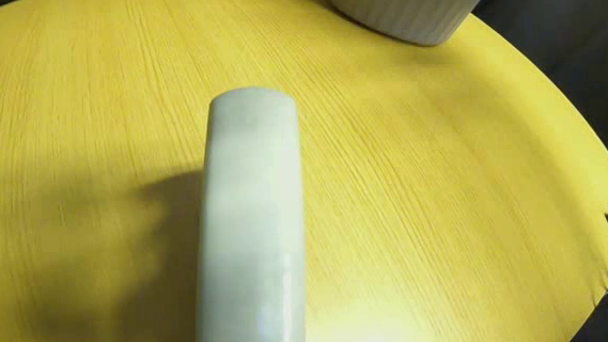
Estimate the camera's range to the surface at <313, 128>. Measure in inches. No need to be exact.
about 9 inches
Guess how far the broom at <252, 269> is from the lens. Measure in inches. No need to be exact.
about 4 inches
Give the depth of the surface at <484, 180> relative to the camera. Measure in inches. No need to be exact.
about 10 inches
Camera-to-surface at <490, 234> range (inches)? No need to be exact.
about 9 inches
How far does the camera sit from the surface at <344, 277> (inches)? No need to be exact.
about 7 inches
